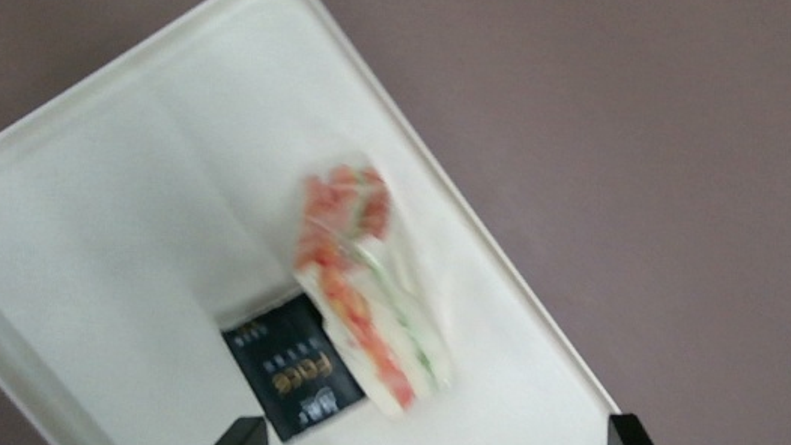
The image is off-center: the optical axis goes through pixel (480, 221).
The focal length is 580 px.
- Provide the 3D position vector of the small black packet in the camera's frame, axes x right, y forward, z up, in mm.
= (-105, 324, -87)
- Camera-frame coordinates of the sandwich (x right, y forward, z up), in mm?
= (-69, 337, -43)
